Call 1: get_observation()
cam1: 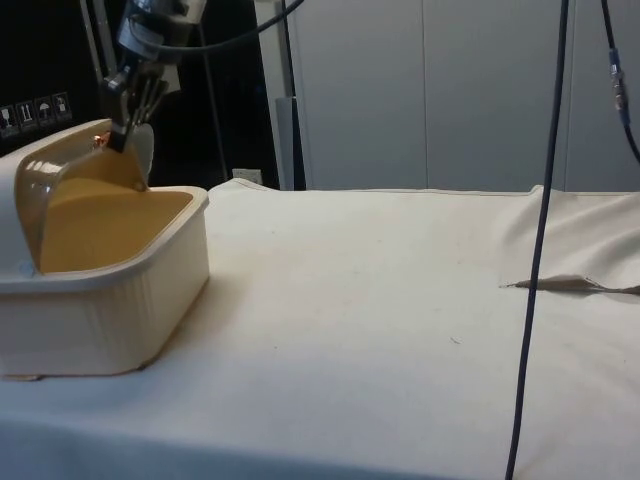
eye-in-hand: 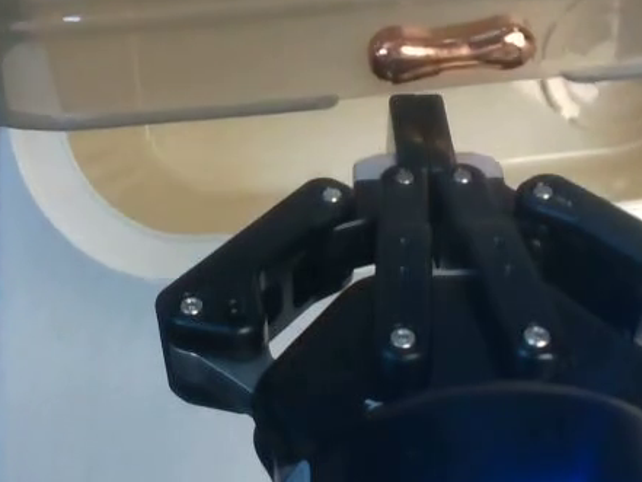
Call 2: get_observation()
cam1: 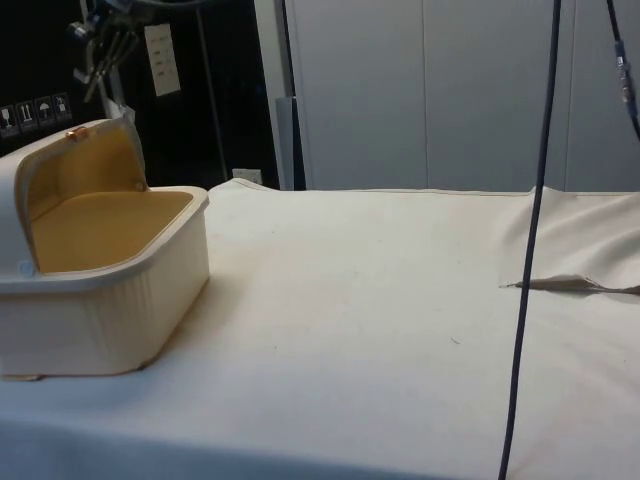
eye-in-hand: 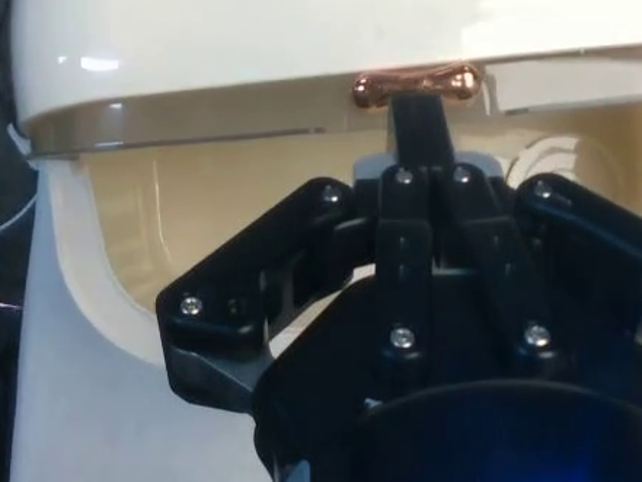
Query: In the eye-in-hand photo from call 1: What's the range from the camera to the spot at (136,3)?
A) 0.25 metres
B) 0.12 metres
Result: A
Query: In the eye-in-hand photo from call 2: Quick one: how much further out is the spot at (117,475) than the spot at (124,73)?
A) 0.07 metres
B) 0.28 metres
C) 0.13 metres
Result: B
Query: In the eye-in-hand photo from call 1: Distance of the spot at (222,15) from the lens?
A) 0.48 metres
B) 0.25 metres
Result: B
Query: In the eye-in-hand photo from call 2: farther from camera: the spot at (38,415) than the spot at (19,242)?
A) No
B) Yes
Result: A
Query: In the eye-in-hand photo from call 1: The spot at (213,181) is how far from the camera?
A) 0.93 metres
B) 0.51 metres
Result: B
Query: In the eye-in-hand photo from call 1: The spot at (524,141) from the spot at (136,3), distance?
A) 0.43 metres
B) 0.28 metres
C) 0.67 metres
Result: B
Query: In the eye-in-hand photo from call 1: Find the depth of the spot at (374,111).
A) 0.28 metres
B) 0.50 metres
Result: B
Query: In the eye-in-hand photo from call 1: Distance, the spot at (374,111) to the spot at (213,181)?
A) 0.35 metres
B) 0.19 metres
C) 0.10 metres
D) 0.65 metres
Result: C
